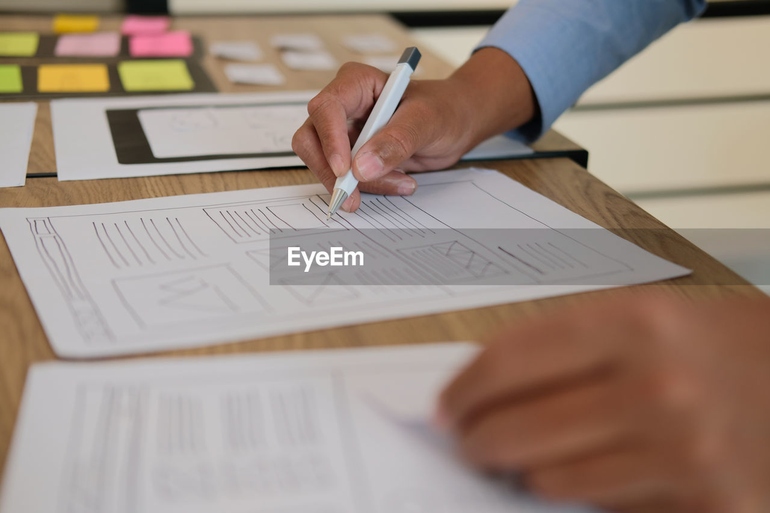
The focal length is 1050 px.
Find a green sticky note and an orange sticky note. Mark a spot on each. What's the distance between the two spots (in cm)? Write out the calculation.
Green sticky note: at (156, 76), depth ≈ 102.7 cm
Orange sticky note: at (73, 77), depth ≈ 100.8 cm
Offset in the image plane ≈ 7.5 cm
Depth offset = 102.7 - 100.8 = 1.9 cm
Distance = √(offset in the image plane² + depth offset²) = √(7.5² + 1.9²) = 7.7 cm
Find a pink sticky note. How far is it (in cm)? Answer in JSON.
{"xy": [88, 44], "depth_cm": 111.8}
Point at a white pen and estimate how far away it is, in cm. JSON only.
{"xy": [377, 120], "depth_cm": 77.4}
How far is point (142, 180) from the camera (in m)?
0.80
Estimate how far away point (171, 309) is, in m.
0.65
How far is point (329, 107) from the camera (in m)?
0.78
